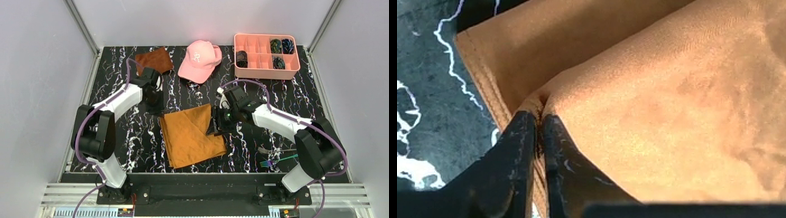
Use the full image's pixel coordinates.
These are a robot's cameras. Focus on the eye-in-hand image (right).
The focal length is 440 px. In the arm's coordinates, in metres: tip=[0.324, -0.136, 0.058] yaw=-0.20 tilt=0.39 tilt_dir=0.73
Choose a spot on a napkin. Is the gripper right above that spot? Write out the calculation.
Napkin: at (725, 85)
Spot straight below the gripper: (520, 62)
Error right in the image ~ 0.105 m
Error up in the image ~ -0.028 m
Image right, in the arm's axes = (cos(yaw), sin(yaw)) = (cos(-0.20), sin(-0.20)) = (0.980, -0.199)
Image up, in the arm's axes = (-sin(yaw), cos(yaw)) = (0.199, 0.980)
Move = error right * image right + error up * image up = 0.105 * (0.980, -0.199) + (-0.028) * (0.199, 0.980) = (0.097, -0.048) m
Goal = tip + move = (0.324, -0.136) + (0.097, -0.048) = (0.421, -0.184) m
Length of the move = sqrt(0.097**2 + (-0.048)**2) = 0.108 m
Lined up (within 0.02 m)? 0.108 >= 0.02, so no
